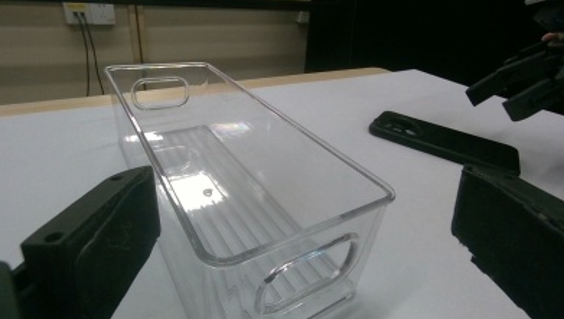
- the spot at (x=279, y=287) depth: 18.4 centimeters.
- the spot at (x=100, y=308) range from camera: 6.5 centimeters.
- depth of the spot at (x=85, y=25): 122.0 centimeters.
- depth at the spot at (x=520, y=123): 48.8 centimeters.
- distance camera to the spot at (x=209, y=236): 22.1 centimeters.
